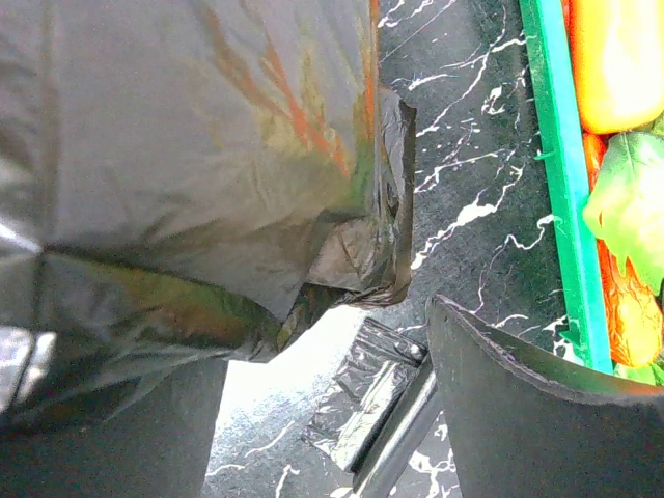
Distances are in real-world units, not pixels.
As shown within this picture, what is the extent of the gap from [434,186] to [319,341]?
0.15 metres

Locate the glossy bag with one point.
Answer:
[157,156]

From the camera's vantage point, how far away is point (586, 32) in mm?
214

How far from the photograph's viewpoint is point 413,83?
28.8cm

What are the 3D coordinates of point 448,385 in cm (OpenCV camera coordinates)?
(3.4, 4.0, 12.1)

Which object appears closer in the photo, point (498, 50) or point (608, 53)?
point (608, 53)

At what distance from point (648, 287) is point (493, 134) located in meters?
0.14

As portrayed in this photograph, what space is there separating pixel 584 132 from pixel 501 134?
0.200ft

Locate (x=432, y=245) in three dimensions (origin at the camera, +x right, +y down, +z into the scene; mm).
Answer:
(71, -6, 299)

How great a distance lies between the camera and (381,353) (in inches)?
12.25

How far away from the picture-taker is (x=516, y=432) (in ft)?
0.26

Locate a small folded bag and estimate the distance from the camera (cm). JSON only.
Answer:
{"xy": [363, 398], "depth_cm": 31.5}

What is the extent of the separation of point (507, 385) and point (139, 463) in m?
0.07

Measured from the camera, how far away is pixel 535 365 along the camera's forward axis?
82 millimetres

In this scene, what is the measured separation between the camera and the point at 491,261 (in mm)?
296

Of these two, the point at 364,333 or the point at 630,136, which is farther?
the point at 364,333

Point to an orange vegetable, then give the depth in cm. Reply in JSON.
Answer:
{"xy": [623, 53], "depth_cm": 20.4}

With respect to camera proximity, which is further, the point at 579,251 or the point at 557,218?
the point at 557,218

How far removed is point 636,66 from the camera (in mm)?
203

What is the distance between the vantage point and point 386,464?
0.973ft

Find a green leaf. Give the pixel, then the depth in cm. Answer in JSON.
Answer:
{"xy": [633, 208], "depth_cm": 22.7}
